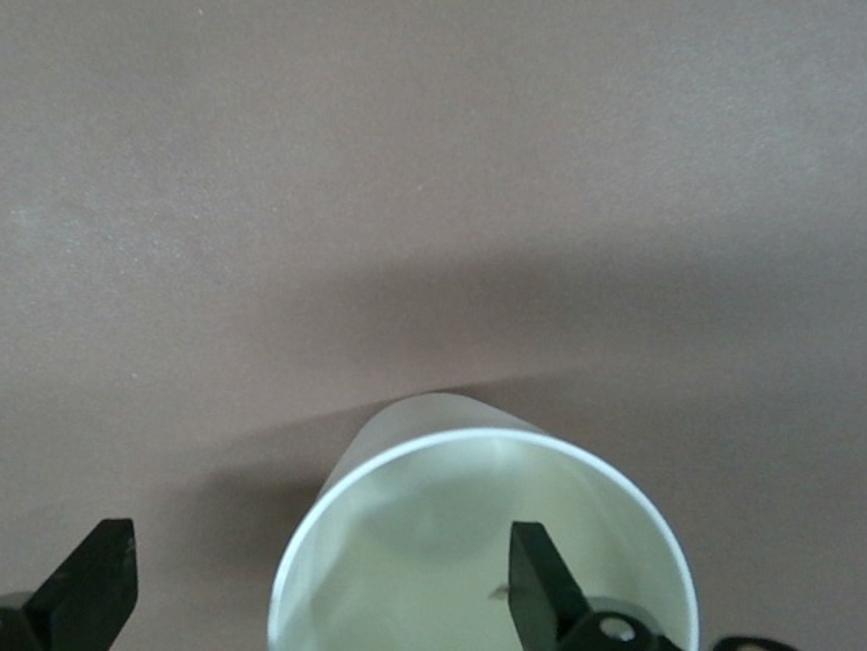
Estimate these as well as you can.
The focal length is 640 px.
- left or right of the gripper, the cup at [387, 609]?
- right
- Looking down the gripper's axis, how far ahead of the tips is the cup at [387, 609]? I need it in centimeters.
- 1 cm
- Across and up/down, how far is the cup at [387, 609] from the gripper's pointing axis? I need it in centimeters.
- 2 cm right, 2 cm down
